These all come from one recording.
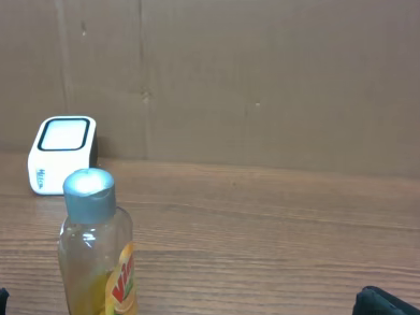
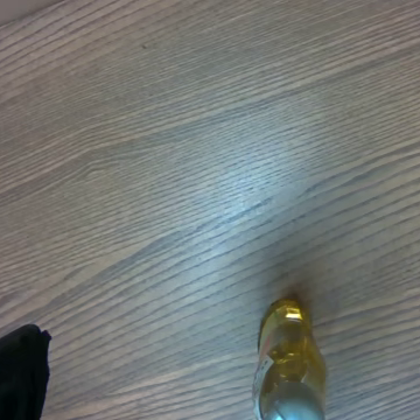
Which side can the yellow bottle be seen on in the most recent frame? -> right
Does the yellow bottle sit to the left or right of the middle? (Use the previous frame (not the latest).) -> left
